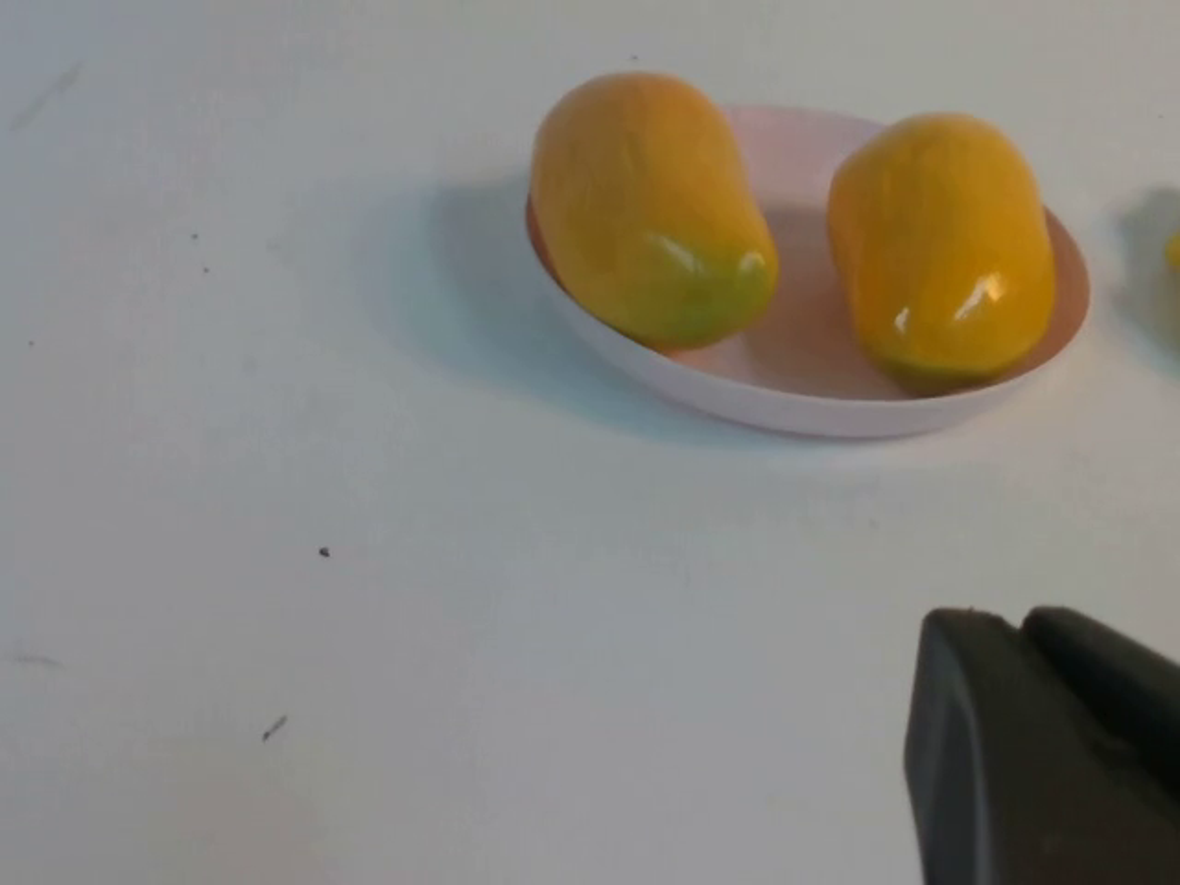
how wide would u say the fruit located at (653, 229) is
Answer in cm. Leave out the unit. 6.3
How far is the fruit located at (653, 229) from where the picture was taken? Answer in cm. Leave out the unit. 30.9
